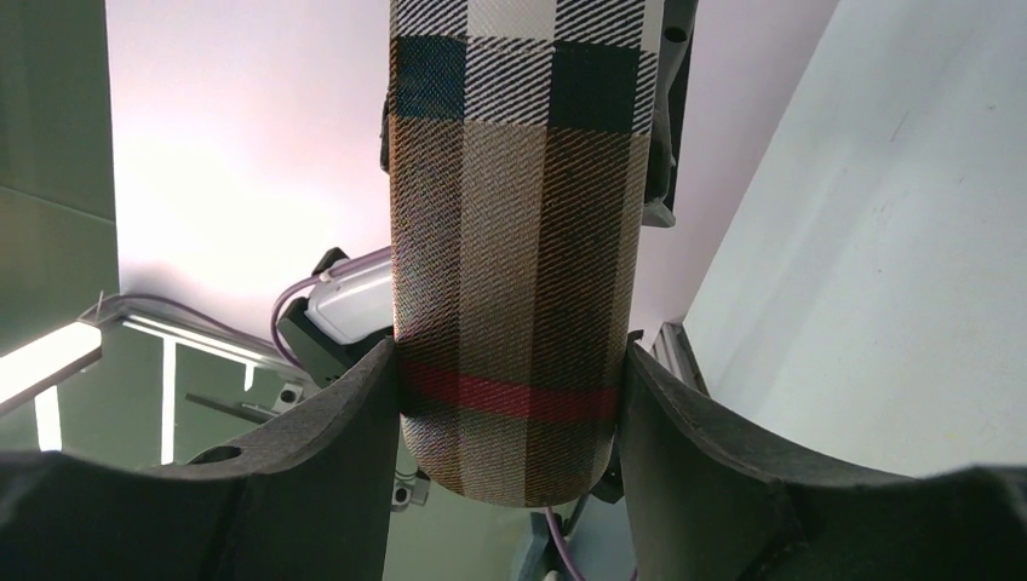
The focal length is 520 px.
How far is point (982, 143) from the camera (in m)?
0.320
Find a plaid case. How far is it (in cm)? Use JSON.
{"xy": [522, 87], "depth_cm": 9.8}
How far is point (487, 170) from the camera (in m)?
0.105
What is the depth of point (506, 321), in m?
0.114
